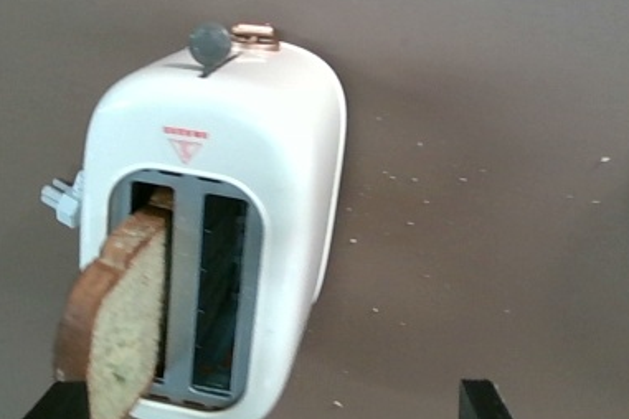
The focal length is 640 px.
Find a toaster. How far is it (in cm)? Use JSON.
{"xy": [279, 165], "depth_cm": 33.2}
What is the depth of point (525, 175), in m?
0.48
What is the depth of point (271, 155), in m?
0.33
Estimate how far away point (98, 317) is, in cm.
30.1
